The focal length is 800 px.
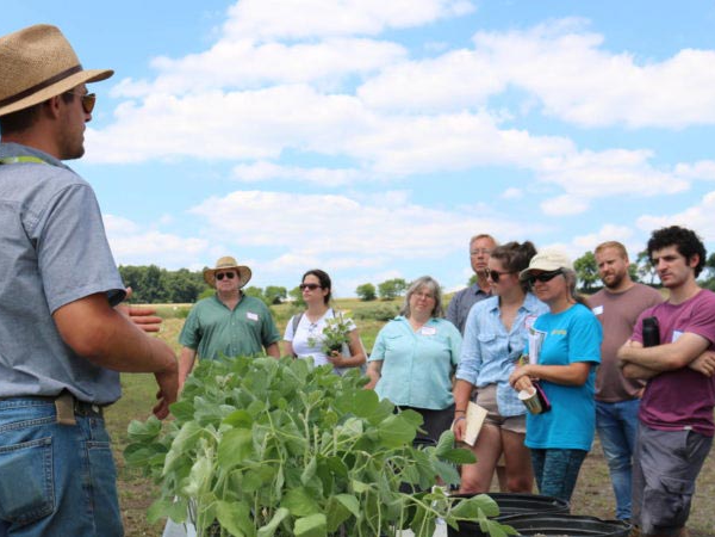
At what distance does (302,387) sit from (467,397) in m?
3.30

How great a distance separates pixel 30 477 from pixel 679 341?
3483 millimetres

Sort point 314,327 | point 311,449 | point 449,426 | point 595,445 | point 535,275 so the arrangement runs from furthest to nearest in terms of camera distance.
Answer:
point 595,445 → point 314,327 → point 449,426 → point 535,275 → point 311,449

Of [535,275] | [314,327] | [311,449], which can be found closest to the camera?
[311,449]

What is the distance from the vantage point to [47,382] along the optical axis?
1672mm

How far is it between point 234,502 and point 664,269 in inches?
148

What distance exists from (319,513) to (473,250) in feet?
16.3

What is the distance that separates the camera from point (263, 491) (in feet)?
4.00

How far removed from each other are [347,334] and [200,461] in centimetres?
527

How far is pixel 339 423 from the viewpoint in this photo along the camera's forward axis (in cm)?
138

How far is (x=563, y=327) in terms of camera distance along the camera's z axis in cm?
415

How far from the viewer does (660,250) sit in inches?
176

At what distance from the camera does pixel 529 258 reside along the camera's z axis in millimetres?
4747

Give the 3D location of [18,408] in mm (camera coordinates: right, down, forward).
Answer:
(-721, 298, 1666)

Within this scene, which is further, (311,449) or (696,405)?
(696,405)

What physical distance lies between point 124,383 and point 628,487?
14613 mm

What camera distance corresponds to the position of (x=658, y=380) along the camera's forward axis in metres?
4.34

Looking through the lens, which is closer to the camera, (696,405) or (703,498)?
(696,405)

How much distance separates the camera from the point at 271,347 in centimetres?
630

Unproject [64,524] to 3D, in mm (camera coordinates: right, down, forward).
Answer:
(-625, 546, 1676)

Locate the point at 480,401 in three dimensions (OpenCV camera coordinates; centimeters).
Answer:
(70, 76, 461)

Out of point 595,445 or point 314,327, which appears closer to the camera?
point 314,327

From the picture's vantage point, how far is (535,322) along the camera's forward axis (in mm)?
4338
